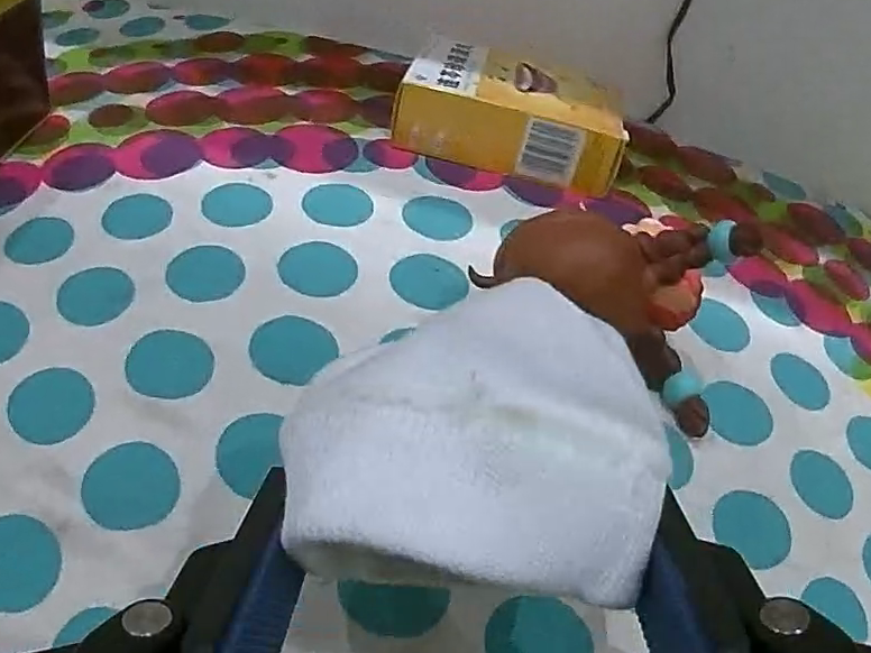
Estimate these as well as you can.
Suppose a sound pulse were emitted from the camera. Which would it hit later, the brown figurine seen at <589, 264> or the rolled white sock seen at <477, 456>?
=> the brown figurine
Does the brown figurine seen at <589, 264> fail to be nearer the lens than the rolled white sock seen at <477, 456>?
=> yes
